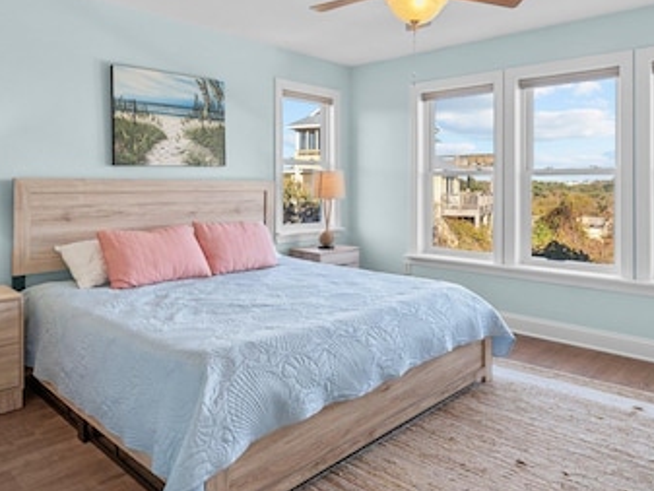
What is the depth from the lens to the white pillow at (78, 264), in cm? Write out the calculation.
Opposite edges: (77, 241), (87, 288)
True span across the view ≈ 29.2 cm
Span in pixels = √((87 - 77)² + (288 - 241)²) = 48 px
Focal length ≈ 540 px
Distance = focal length × true span / span in pixels = 540 × 29.2 / 48 = 328.5 cm
